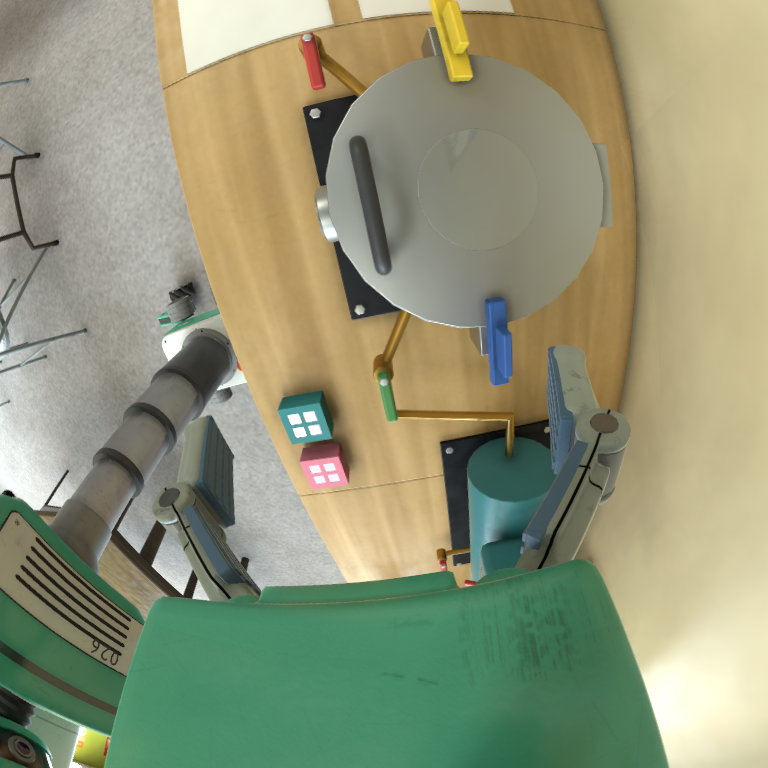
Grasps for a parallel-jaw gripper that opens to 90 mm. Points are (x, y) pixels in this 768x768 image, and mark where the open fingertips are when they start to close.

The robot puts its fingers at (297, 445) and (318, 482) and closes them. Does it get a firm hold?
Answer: Yes

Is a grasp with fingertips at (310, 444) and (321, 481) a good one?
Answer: Yes

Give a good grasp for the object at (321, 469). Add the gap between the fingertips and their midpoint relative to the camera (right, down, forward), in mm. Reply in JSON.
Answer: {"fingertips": [[312, 443], [351, 473]], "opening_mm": 89, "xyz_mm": [-84, 124, 564]}

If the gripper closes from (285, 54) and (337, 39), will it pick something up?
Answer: Yes

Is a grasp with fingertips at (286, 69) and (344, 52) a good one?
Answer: Yes

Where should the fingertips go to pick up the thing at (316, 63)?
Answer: [[299, 73], [334, 64]]

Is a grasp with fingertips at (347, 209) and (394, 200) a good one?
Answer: Yes

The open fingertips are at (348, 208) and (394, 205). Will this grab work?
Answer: Yes

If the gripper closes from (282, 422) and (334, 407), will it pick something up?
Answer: Yes

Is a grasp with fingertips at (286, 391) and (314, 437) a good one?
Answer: Yes

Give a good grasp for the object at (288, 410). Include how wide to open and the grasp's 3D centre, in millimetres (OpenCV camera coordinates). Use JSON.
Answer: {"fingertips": [[276, 404], [331, 396]], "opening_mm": 87, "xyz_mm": [-118, 24, 506]}

